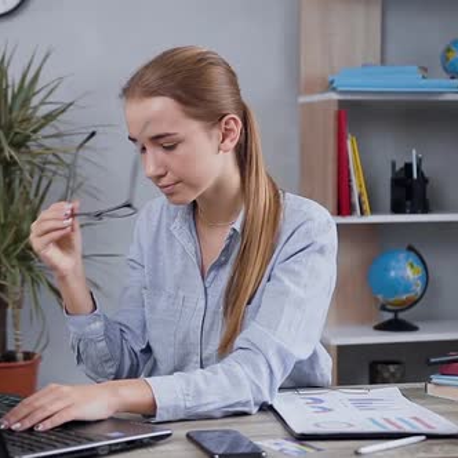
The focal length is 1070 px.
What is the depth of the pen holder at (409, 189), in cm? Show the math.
Edge pixels: (417, 157), (417, 213)
Real size ≈ 19.5 cm
Size in pixels = 213 − 157 = 56 px
Depth = focal length × real size ÷ size in pixels = 1070 × 19.5 ÷ 56 = 372.6 cm
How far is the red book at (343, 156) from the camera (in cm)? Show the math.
Edge pixels: (344, 109), (344, 216)
Real size ≈ 35.4 cm
Size in pixels = 216 − 109 = 107 px
Depth = focal length × real size ÷ size in pixels = 1070 × 35.4 ÷ 107 = 354.0 cm
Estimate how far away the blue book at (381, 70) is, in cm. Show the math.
Edge pixels: (339, 70), (424, 70)
Real size ≈ 27.9 cm
Size in pixels = 424 − 339 = 85 px
Depth = focal length × real size ÷ size in pixels = 1070 × 27.9 ÷ 85 = 351.2 cm
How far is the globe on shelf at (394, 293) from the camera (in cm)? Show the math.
Edge pixels: (398, 248), (398, 332)
Real size ≈ 28.2 cm
Size in pixels = 332 − 248 = 84 px
Depth = focal length × real size ÷ size in pixels = 1070 × 28.2 ÷ 84 = 359.2 cm
